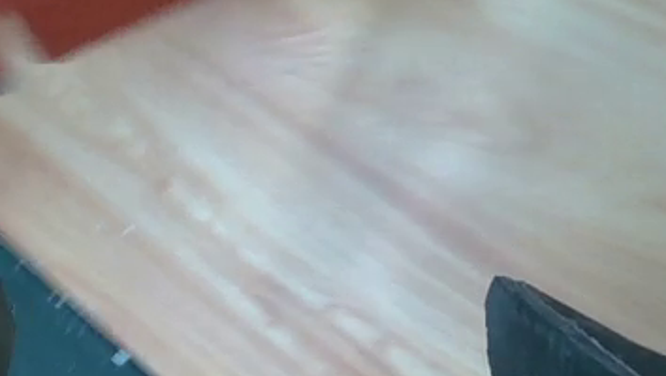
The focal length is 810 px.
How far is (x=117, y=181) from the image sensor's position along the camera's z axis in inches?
13.97

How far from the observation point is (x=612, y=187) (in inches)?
10.68

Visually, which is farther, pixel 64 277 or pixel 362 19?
pixel 64 277

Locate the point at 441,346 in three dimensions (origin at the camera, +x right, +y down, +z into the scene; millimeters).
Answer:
(38, 57, 294)

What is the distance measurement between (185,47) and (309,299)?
0.390 ft

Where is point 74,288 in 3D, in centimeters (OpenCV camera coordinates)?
(-12.1, 4.7, 36.5)

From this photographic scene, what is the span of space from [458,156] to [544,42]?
48 mm

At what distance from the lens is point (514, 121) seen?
0.284 m

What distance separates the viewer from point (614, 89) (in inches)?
10.69

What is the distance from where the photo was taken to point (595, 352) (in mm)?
108

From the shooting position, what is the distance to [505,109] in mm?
286

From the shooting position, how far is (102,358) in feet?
1.168

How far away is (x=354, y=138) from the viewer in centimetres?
30.8

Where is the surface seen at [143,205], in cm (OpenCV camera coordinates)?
(-8.3, 0.8, 34.9)

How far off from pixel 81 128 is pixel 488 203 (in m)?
0.189

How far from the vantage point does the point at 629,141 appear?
0.269m

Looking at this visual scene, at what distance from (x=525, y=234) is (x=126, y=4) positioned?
152 millimetres

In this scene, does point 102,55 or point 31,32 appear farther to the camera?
point 102,55

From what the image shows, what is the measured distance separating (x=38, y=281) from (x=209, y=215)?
0.102 meters

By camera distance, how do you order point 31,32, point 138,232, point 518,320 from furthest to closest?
1. point 138,232
2. point 31,32
3. point 518,320

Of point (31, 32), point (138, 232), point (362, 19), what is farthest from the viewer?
point (138, 232)

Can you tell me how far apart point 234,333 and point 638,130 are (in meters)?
0.170

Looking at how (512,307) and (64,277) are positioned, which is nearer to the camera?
(512,307)
